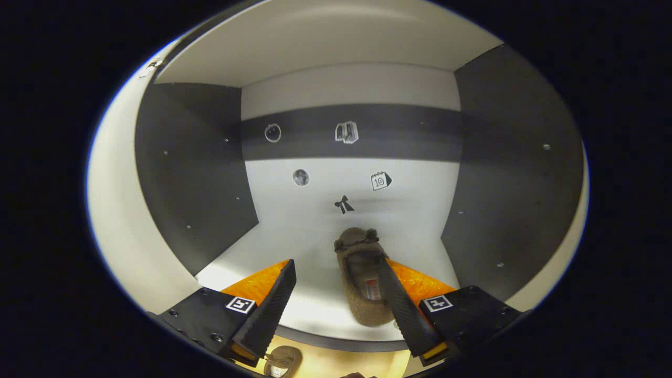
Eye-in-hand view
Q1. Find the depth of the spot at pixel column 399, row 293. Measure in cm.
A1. About 8.5 centimetres.

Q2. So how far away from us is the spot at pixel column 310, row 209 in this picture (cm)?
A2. About 38.7 centimetres.

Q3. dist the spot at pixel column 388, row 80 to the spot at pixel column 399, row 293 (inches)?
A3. About 14.2 inches.

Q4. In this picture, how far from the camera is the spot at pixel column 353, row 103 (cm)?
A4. About 27.9 centimetres.

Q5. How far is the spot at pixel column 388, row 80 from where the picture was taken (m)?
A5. About 0.244 metres.

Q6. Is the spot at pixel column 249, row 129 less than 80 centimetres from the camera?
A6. Yes.

